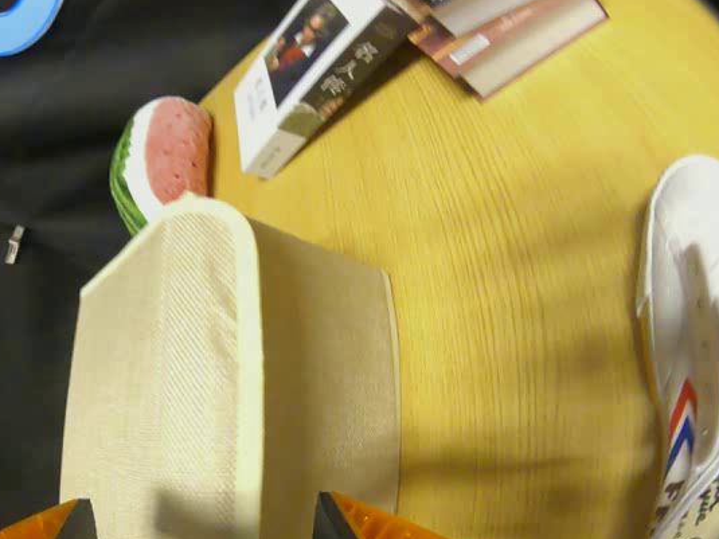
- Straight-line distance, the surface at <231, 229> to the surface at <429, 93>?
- 25.6 centimeters.
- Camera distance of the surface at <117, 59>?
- 63.0 centimeters.
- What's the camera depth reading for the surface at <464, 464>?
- 26.4 centimeters.
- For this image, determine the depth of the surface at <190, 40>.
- 64.2 centimeters.
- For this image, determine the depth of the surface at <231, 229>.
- 21.4 centimeters.
